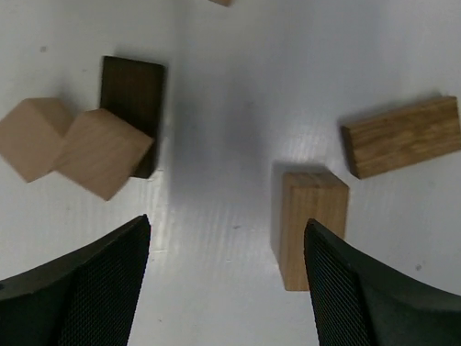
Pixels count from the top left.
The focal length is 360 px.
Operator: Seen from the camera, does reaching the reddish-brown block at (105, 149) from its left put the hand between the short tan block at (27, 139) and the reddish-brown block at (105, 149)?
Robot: yes
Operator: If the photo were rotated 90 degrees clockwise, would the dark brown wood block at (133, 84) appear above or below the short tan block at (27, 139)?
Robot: below
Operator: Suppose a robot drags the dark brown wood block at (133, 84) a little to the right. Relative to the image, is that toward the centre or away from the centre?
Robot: toward the centre
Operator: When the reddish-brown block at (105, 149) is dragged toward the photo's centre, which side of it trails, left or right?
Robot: left
